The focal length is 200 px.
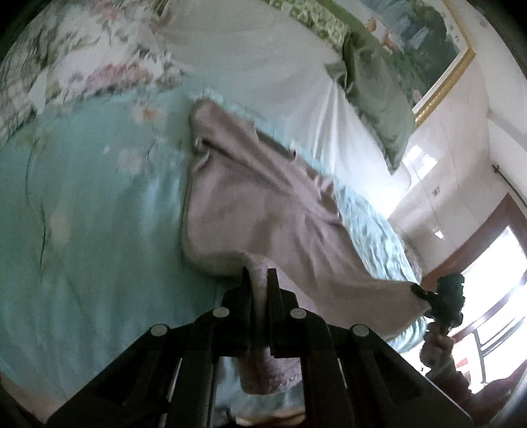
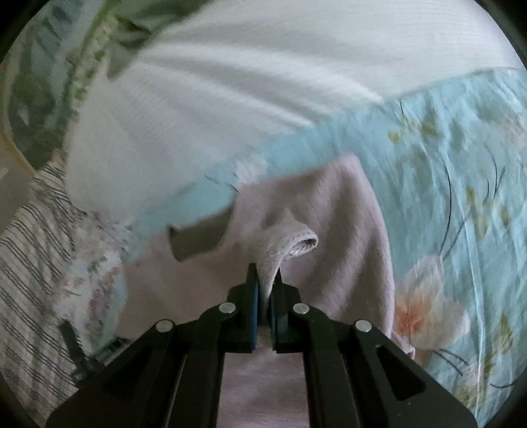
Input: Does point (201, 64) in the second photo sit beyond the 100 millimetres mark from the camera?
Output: Yes.
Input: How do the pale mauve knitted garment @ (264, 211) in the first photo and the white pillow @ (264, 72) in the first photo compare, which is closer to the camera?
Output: The pale mauve knitted garment is the nearer one.
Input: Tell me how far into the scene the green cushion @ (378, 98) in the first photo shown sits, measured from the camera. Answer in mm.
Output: About 566 millimetres.
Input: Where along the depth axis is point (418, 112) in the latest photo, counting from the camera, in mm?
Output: The camera is 184 millimetres from point (418, 112) in the latest photo.
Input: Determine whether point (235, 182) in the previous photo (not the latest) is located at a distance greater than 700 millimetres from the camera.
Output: No.
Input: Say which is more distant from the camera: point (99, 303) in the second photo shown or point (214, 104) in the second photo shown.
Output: Point (99, 303) in the second photo shown lies farther out.
